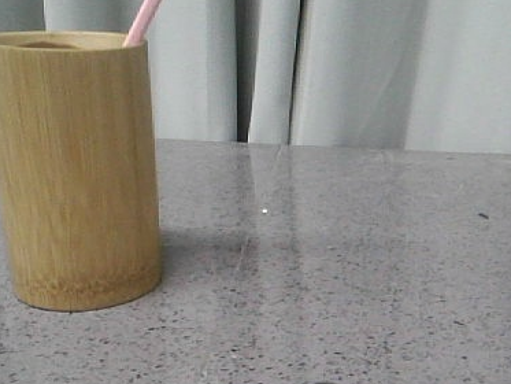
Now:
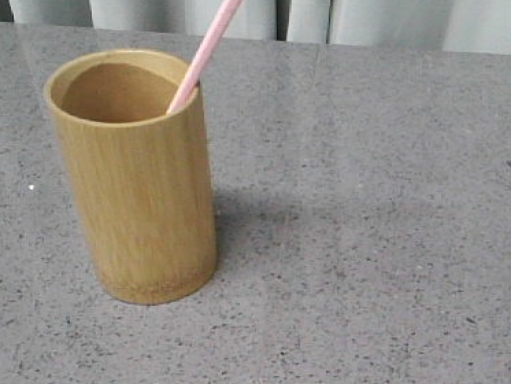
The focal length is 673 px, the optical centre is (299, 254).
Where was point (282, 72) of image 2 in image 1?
[242, 158]
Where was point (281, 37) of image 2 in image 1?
[242, 139]
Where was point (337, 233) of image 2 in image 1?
[300, 259]
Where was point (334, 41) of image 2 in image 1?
[295, 143]
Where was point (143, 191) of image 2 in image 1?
[72, 138]
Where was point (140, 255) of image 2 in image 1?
[65, 233]
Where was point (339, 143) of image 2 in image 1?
[300, 201]
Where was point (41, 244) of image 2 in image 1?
out of view
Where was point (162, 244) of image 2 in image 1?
[92, 219]
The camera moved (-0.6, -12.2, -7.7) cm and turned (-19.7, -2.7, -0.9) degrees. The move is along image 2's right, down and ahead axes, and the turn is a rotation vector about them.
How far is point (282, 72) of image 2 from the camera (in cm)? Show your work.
In image 1: (242, 158)
Lens distortion: small
Corrected for the turn = (242, 158) rotated by (19.7, 2.7, 0.9) degrees = (273, -101)
Shift in y = -101 - 72 = -173 px
Pixels from centre = -101 - 254 = -355 px
Depth = (focal length * move down - pixels from centre * move ahead) / shift = (673 * (-12.2) - (-355) * (-7.7)) / (-173) = (-8210.6 - 2733.5) / (-173) = -10944.1 / (-173) = 63.3 cm
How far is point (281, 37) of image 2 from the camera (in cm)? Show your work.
In image 1: (242, 139)
Lens distortion: small
Corrected for the turn = (242, 139) rotated by (19.7, 2.7, 0.9) degrees = (273, -125)
Shift in y = -125 - 37 = -162 px
Pixels from centre = -125 - 254 = -379 px
Depth = (focal length * move down - pixels from centre * move ahead) / shift = (673 * (-12.2) - (-379) * (-7.7)) / (-162) = (-8210.6 - 2918.3) / (-162) = -11128.9 / (-162) = 68.7 cm
